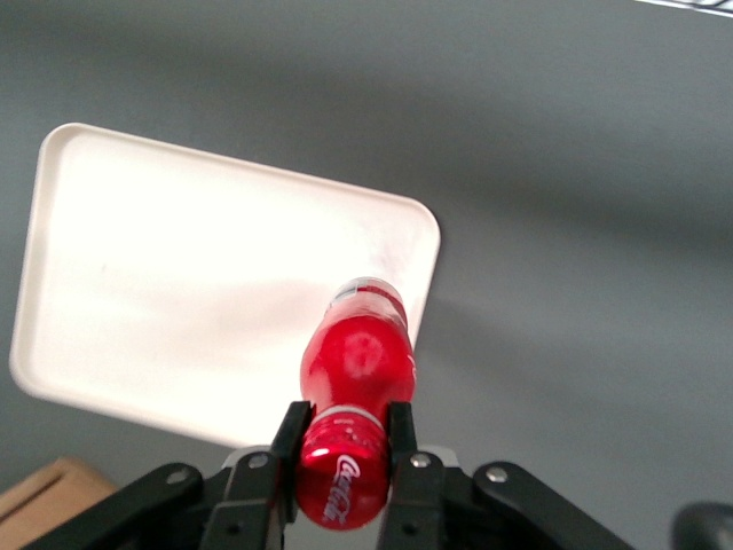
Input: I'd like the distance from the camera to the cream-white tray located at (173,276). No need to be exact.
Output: approx. 0.42 m
